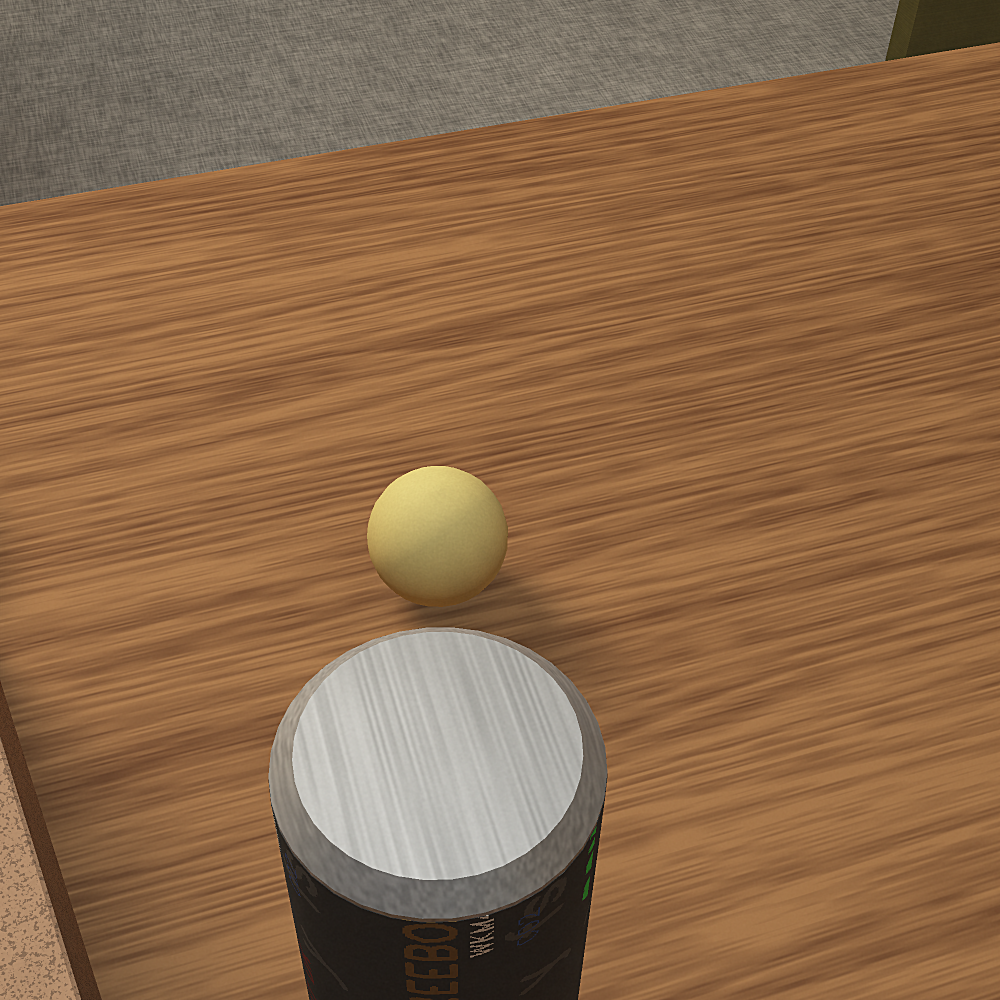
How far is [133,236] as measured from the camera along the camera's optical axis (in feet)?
1.723

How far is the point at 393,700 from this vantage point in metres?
0.225

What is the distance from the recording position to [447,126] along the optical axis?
80.59 inches

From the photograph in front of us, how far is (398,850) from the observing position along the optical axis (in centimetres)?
20.7

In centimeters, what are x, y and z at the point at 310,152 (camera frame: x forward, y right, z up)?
(199.7, -26.7, 49.0)

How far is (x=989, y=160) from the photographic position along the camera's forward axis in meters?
0.568

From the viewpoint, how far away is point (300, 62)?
216.0 cm

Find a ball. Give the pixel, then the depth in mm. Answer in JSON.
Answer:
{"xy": [437, 536], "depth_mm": 381}

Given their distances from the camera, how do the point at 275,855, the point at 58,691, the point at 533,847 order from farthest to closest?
the point at 58,691
the point at 275,855
the point at 533,847

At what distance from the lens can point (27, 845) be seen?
0.916 feet

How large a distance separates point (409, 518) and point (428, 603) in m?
0.026

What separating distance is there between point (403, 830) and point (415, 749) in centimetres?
1.4

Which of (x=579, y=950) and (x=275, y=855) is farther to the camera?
(x=275, y=855)

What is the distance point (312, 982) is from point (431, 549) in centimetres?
15.1

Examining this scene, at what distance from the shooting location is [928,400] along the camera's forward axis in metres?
0.472

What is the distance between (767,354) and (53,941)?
31.1 centimetres

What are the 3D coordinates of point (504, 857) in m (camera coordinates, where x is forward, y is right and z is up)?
(0.207, 0.001, -0.052)

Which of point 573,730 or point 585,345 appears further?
point 585,345
